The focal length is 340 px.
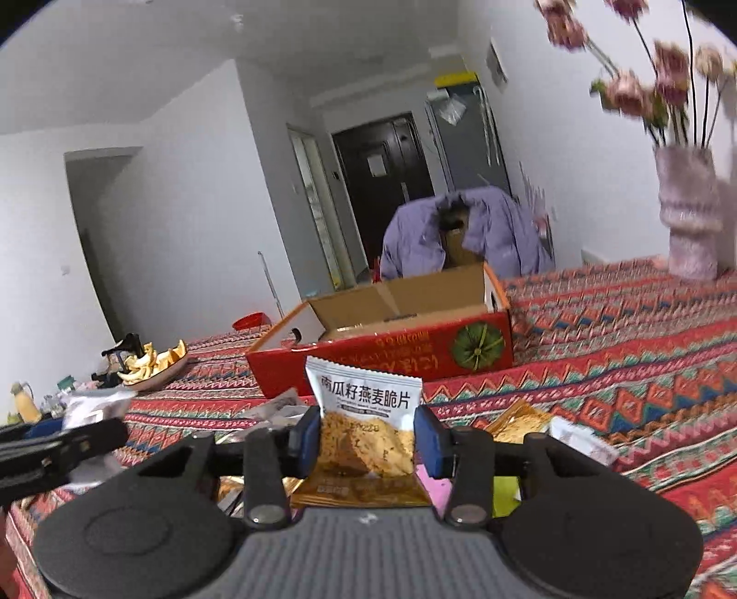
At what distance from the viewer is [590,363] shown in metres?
0.31

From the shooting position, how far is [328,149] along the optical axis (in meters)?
4.19

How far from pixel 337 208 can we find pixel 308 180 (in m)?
0.77

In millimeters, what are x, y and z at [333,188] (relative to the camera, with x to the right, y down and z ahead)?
(-500, -1902, 4231)

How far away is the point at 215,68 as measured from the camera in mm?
2186

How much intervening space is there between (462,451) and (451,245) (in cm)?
121.3

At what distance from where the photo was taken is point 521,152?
1.91 m

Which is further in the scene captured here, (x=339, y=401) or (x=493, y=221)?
(x=493, y=221)

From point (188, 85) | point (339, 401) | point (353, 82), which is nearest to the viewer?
point (339, 401)

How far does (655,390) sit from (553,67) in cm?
135.6

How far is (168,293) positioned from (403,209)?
3.05 meters

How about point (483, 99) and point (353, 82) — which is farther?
point (353, 82)

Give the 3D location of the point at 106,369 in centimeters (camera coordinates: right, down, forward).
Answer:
(-192.8, 26.7, 194.0)

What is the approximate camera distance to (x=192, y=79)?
7.212 ft

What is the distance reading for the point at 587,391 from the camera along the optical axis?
0.903 ft

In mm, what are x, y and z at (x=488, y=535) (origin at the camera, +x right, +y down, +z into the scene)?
(20, 35, 49)

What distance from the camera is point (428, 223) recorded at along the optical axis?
47.06 inches

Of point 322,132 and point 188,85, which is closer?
point 188,85

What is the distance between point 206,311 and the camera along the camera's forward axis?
3.23 meters

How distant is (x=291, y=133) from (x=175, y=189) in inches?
55.35

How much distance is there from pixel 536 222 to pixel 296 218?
215.9 cm

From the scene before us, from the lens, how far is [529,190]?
199.8 centimetres

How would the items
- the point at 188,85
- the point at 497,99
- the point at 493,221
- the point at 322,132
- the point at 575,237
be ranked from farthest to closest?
the point at 322,132
the point at 188,85
the point at 497,99
the point at 575,237
the point at 493,221
